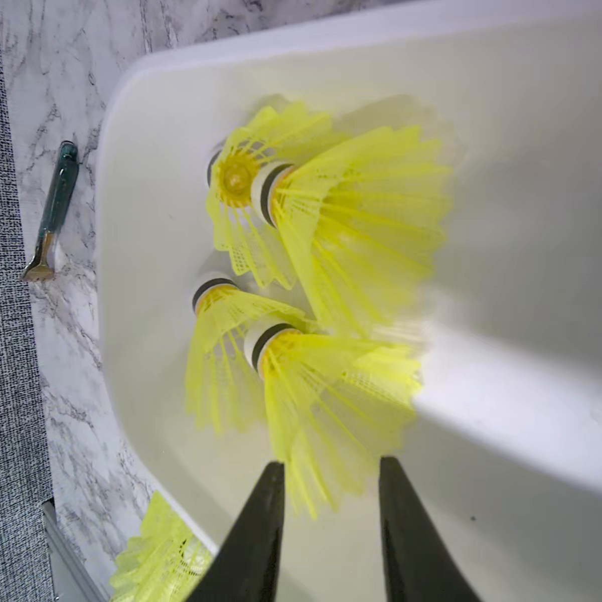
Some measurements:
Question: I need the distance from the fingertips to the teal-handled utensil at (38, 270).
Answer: 439 millimetres

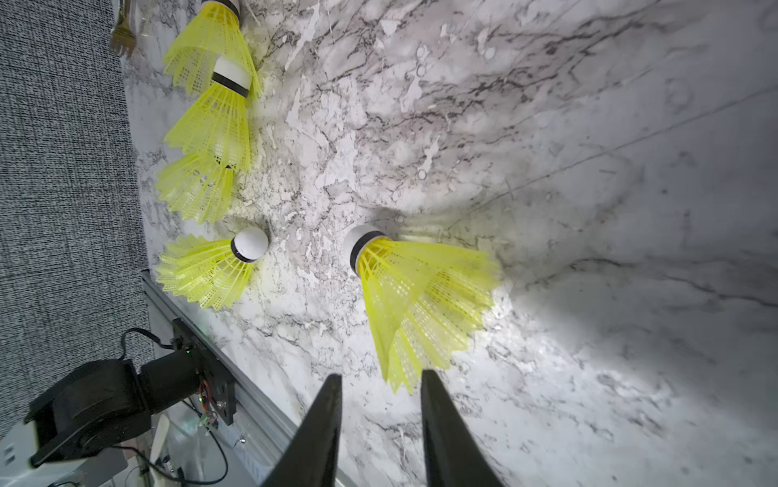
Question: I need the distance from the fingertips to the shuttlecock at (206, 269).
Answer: 222 millimetres

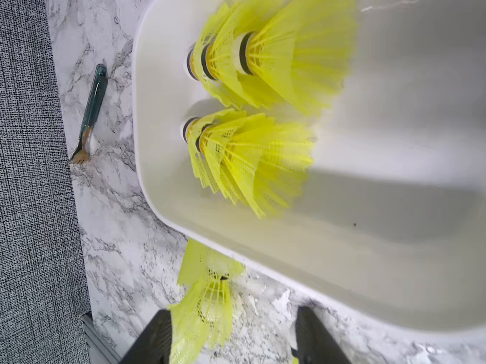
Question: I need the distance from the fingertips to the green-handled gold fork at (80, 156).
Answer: 441 millimetres

